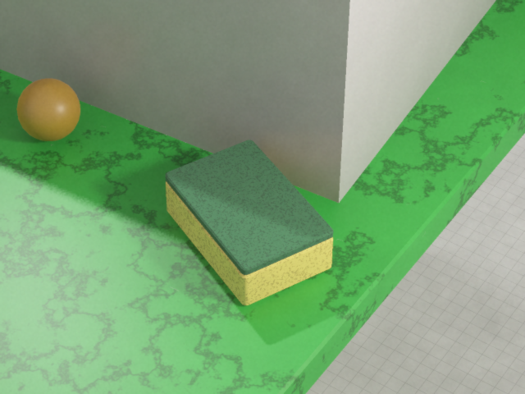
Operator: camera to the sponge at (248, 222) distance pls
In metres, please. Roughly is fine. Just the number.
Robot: 0.92
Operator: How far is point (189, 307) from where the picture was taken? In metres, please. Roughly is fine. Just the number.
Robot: 0.91
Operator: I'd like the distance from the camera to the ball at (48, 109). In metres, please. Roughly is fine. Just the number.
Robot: 0.99
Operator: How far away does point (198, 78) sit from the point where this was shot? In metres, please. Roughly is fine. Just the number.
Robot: 0.97
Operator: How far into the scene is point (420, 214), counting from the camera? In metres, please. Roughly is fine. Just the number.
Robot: 0.97
